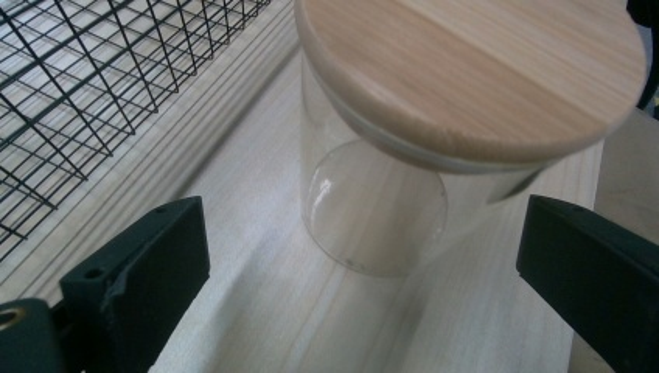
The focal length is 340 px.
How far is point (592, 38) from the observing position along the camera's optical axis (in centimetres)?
6.4

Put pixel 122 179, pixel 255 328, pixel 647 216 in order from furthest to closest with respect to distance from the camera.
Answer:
1. pixel 647 216
2. pixel 122 179
3. pixel 255 328

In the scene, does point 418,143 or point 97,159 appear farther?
point 97,159

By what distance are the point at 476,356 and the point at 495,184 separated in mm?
81

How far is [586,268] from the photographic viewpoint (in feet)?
0.226

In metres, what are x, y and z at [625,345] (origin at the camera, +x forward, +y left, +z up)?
(0.062, -0.054, -0.029)

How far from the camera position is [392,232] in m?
0.087

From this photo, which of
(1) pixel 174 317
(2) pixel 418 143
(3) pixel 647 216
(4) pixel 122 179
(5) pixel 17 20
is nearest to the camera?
(2) pixel 418 143

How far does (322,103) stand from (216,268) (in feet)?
0.269

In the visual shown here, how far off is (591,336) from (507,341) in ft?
0.184

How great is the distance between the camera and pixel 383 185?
0.069 m

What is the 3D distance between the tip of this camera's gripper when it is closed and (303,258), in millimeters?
30

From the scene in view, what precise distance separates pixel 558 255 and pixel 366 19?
6.6 centimetres

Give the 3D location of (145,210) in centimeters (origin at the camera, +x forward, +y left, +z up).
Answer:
(12.9, 7.1, -0.9)

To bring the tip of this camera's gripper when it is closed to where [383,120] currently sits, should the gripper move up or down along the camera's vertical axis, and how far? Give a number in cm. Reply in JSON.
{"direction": "up", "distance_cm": 1.8}

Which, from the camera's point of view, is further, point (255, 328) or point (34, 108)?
point (34, 108)

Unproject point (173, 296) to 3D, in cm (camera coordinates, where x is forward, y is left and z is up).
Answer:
(7.3, 3.4, -2.4)

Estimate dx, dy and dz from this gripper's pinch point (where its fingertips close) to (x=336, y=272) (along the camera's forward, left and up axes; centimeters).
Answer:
(1.1, 0.7, -2.4)

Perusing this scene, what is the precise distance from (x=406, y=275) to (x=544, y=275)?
0.051 m

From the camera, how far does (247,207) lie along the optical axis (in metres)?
0.133

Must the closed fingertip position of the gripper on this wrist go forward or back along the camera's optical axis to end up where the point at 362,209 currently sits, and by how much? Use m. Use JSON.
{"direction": "back", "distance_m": 0.032}

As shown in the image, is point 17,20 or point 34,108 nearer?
point 34,108

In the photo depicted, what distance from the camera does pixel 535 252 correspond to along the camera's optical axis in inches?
3.28

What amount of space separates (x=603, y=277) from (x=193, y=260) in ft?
0.290

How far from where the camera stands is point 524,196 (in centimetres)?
14.8

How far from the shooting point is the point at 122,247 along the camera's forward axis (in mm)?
63

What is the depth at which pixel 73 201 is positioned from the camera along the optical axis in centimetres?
12.7
